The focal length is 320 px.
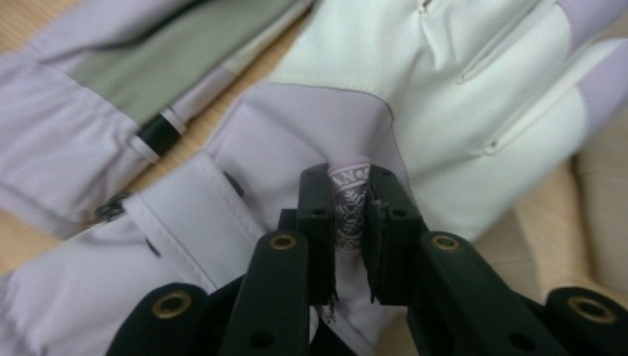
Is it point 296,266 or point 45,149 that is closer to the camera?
point 296,266

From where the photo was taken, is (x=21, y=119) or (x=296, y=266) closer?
(x=296, y=266)

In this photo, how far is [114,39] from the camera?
179 millimetres

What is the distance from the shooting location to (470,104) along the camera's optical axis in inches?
5.12

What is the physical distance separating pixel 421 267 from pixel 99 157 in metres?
0.167

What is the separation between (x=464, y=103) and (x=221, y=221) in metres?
0.105

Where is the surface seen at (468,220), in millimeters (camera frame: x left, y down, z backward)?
(-69, 19, -142)

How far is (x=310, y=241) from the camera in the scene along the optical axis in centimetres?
7.8

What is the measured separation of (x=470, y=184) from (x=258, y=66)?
0.451ft

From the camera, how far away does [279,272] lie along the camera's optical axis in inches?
2.42

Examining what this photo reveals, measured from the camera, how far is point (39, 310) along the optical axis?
14.1 cm

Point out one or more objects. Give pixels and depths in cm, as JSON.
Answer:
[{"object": "printed label", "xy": [350, 203], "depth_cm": 9.6}]

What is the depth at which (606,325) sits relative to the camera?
5.1cm

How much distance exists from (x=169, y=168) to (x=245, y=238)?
0.094 metres

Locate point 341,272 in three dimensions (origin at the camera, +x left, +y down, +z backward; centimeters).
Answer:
(-0.8, 2.9, -9.8)

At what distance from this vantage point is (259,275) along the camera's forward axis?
0.060m

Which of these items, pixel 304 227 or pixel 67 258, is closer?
pixel 304 227

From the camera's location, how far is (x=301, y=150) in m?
0.114
